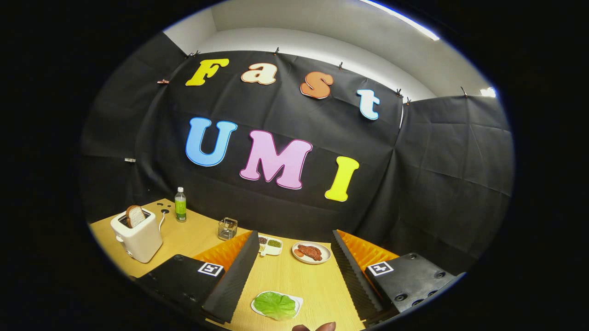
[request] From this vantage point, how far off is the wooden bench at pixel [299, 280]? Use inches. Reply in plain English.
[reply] Its depth is about 16.6 inches.
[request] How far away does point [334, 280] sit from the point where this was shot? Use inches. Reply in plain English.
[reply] Its depth is about 17.1 inches.
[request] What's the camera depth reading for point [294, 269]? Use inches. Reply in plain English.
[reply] 19.4 inches or so.
